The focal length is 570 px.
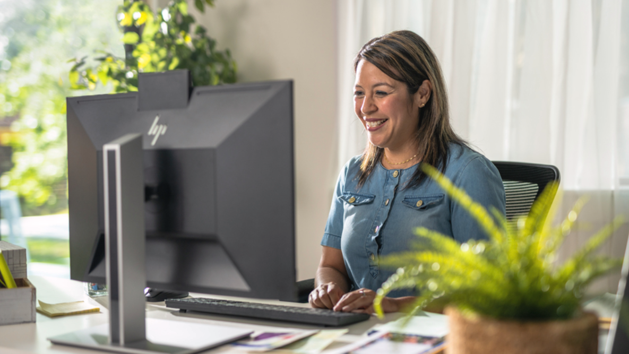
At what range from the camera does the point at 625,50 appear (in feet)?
7.04

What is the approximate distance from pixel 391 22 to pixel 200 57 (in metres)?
0.99

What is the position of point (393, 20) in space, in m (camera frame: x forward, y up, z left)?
(2.63, 0.73, -0.37)

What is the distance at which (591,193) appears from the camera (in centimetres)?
220

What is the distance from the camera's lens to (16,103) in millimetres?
2838

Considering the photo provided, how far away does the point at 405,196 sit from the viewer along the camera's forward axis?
5.27 ft

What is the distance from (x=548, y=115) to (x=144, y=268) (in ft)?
6.10

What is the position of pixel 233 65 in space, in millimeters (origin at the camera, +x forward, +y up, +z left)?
(3029, 596, 432)

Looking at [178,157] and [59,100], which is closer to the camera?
[178,157]

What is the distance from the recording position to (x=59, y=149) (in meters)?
3.01

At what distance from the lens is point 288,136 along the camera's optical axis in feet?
2.90

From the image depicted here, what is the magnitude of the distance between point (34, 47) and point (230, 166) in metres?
2.44

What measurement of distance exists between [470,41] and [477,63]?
10 cm

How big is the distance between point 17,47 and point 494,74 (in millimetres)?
2299

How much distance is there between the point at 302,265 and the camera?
119 inches

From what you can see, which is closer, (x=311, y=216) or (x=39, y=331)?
(x=39, y=331)

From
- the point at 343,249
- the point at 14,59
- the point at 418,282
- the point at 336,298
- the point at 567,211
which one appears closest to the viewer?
the point at 418,282

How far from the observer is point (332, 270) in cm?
170

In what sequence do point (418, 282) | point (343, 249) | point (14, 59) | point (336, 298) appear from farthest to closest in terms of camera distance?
1. point (14, 59)
2. point (343, 249)
3. point (336, 298)
4. point (418, 282)

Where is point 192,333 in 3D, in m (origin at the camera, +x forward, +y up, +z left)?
(1.04, -0.29, 0.22)

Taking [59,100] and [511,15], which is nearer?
[511,15]

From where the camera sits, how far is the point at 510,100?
2.39 metres

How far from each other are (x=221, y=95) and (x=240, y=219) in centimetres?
22
